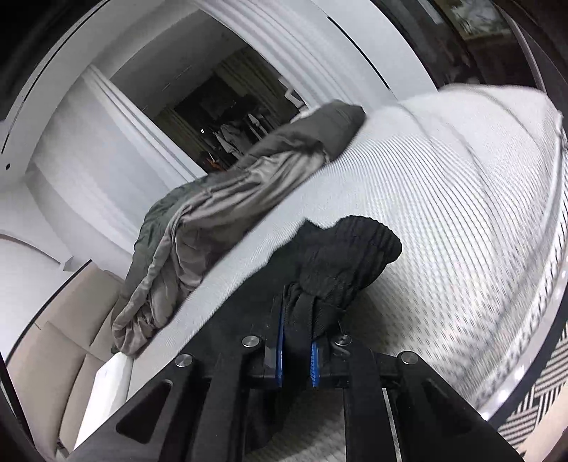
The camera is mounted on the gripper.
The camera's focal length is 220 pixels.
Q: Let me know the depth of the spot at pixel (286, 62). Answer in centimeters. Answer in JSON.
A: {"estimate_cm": 136}
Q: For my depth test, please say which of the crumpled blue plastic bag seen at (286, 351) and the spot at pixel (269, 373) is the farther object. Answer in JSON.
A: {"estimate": null}
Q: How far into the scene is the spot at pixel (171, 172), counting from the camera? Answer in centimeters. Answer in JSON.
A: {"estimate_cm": 164}
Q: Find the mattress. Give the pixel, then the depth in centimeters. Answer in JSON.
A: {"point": [462, 220], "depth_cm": 20}
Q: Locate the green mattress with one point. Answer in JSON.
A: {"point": null}
